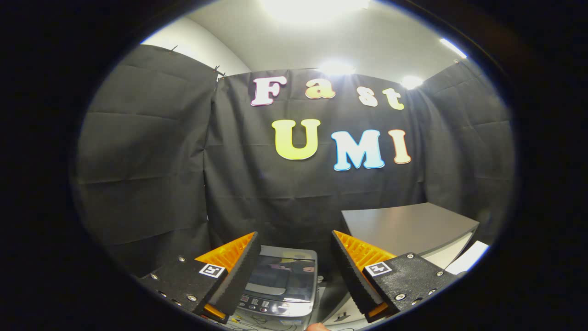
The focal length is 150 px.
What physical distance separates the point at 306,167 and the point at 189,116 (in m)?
0.89

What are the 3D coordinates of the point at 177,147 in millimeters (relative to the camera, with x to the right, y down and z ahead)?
(-712, -160, 664)

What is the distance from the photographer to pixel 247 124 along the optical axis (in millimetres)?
944

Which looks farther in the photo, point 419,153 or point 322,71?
point 322,71

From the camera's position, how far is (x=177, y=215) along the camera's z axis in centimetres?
61.4

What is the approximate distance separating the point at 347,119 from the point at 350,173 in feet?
1.45

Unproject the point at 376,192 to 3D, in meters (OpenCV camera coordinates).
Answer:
(0.549, 0.166, 0.938)

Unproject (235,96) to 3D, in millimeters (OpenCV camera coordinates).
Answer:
(-470, -645, 930)

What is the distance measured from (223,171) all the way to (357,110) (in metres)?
1.05

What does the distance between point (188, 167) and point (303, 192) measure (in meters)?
0.76

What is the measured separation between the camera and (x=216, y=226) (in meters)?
0.85

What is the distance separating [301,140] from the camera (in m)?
0.99

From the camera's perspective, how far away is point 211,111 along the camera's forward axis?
2.907ft

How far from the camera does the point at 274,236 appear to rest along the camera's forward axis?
94.0 cm

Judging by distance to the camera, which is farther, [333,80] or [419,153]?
[333,80]

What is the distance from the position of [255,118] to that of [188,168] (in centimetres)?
59.0

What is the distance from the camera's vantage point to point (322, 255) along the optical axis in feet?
3.12

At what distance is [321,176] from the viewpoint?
982 mm

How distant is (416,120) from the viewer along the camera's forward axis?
0.90m

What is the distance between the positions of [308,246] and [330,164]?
67.9cm

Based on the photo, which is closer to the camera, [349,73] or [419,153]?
[419,153]
